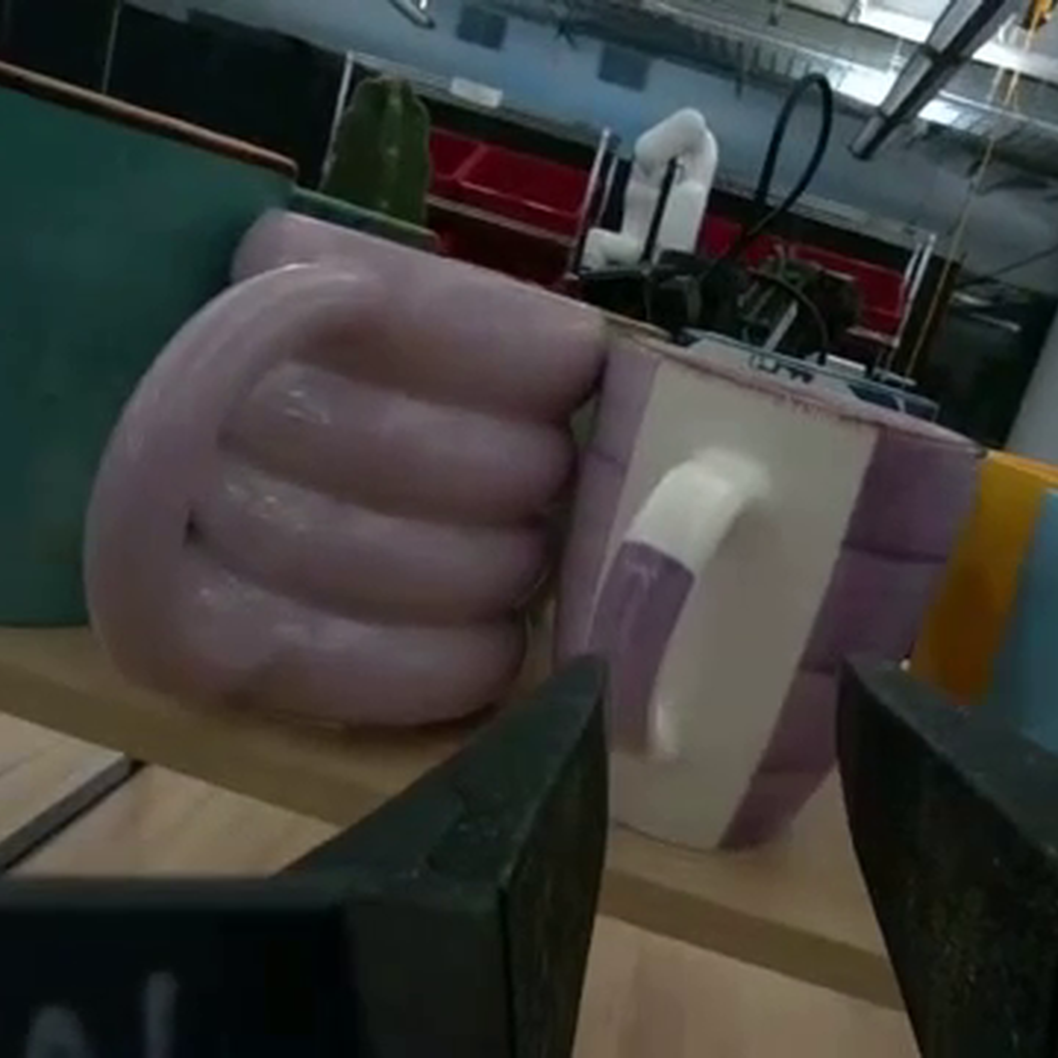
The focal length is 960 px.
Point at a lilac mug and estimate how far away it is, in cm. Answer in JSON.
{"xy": [774, 498], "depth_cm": 17.9}
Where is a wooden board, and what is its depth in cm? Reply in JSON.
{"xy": [768, 906], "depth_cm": 20.1}
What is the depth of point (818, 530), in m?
0.18
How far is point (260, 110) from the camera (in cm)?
378.0
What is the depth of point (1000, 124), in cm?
424.1
